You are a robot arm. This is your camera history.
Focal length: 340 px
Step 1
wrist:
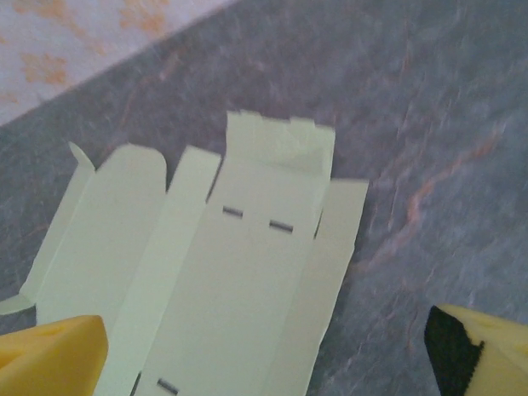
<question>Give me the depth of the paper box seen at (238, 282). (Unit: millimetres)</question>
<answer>~260mm.</answer>
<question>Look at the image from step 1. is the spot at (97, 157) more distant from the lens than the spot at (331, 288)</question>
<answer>Yep.</answer>
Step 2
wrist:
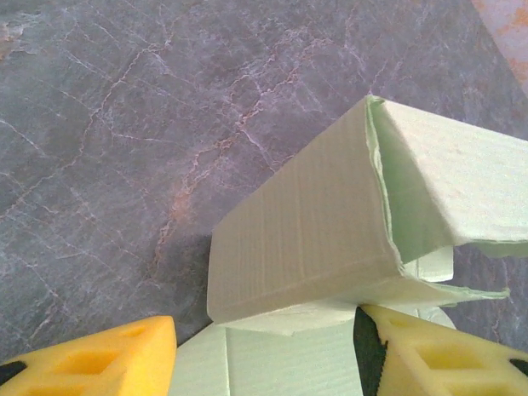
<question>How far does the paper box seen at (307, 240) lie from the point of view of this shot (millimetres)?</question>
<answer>~92mm.</answer>
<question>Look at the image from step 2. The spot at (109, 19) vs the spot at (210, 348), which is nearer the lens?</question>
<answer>The spot at (210, 348).</answer>
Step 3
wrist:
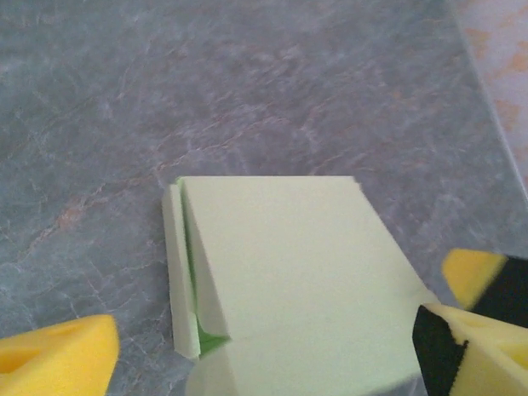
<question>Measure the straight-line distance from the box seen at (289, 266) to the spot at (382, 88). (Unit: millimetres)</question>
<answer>~289mm.</answer>
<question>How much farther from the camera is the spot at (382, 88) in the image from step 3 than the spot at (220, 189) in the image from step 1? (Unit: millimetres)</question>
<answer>99mm.</answer>
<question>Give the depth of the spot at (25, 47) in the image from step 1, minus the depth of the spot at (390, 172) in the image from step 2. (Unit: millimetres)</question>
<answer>283mm.</answer>
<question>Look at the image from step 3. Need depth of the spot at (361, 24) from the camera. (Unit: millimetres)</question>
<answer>~404mm.</answer>
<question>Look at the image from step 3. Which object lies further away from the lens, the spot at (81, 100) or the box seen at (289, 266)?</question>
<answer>The spot at (81, 100).</answer>
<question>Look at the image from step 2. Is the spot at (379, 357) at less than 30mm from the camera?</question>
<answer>Nope.</answer>
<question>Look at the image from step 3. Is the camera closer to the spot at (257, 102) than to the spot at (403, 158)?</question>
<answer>Yep.</answer>
